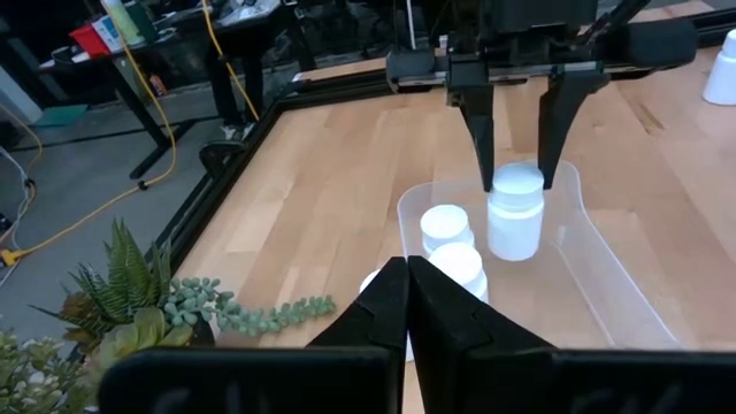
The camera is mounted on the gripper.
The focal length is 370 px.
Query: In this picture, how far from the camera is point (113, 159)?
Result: It's 110.1 inches away.
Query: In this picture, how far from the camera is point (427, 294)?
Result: It's 3.2 inches away.
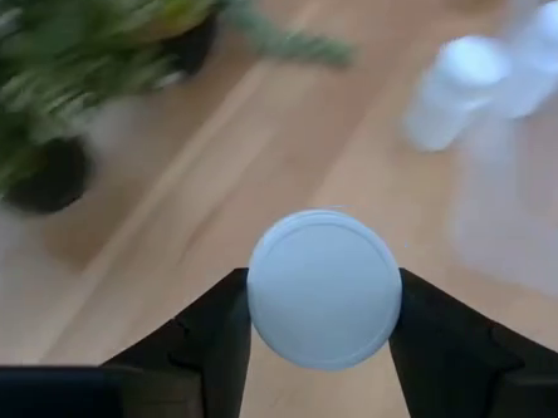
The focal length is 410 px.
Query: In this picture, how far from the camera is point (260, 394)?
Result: It's 8.6 inches away.
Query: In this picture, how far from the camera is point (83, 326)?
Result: It's 8.8 inches away.
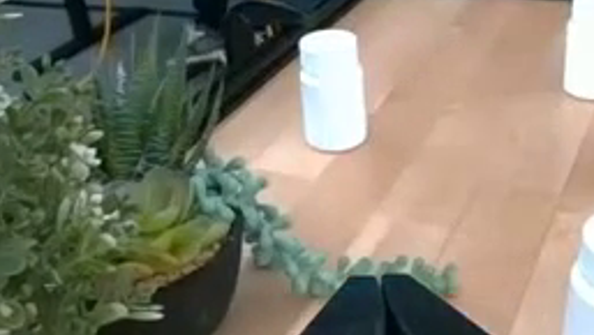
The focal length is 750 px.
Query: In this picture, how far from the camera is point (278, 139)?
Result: It's 20.1 inches away.
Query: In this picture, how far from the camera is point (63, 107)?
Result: It's 9.0 inches away.
